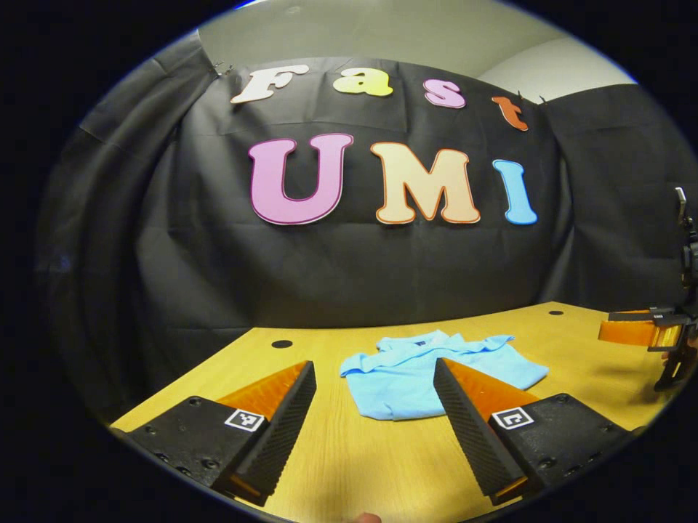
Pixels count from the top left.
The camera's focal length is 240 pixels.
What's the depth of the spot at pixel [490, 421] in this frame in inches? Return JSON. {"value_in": 2.3}
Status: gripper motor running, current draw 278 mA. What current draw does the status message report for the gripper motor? The status message reports a current draw of 278 mA.
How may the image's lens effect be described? Wide fisheye view with dark corners
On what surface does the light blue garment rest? The light blue garment rests on a wooden table.
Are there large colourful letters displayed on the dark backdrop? Yes, large colourful letters are displayed on the dark backdrop.
